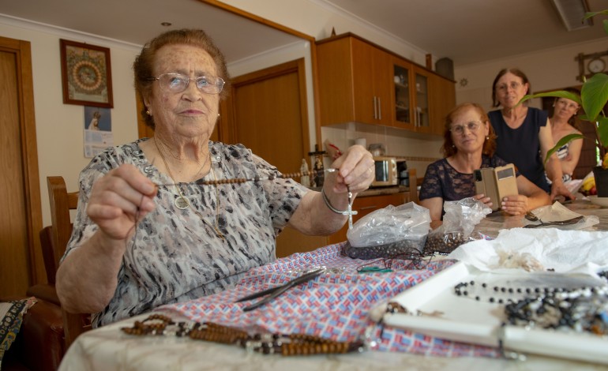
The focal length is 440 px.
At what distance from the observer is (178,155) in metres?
1.24

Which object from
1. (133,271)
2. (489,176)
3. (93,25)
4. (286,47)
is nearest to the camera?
(133,271)

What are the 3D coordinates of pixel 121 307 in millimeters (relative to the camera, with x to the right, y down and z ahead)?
(-417, 278, 1015)

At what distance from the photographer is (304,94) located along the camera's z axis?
4180 millimetres

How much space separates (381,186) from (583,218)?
2577 millimetres

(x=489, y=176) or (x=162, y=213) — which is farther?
(x=489, y=176)

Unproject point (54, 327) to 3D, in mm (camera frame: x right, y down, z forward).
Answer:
(-1005, 570, 1787)

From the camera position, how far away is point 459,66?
21.8ft

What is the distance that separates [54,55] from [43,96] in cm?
35

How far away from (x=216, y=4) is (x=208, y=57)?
2.06 m

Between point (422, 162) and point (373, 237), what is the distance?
5.20m

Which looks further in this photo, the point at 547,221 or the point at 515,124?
the point at 515,124

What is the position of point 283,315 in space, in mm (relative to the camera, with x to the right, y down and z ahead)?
(-28, 172, 590)

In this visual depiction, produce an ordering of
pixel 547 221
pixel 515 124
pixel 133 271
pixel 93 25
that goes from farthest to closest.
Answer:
1. pixel 93 25
2. pixel 515 124
3. pixel 547 221
4. pixel 133 271

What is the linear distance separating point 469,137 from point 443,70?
4.22 m

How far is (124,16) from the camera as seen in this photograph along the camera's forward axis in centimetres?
338

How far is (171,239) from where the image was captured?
1058 mm

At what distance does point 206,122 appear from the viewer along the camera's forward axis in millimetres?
1227

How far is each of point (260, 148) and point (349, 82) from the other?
1.23m

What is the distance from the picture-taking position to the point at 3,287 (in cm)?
334

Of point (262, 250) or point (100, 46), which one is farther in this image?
point (100, 46)

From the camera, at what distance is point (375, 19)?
15.3ft

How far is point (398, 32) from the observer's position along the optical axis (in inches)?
202
